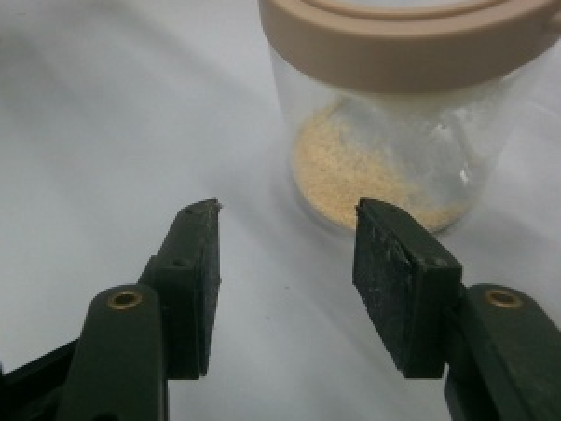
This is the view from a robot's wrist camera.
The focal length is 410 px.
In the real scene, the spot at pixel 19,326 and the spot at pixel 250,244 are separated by 10.3 cm, point to point.
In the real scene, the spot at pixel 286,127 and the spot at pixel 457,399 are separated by 15.0 cm, point to point.
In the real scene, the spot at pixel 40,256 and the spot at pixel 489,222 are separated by 19.1 cm, point to point.
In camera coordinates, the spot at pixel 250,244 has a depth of 16.6 cm.
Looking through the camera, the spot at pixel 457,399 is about 6.8 cm away.
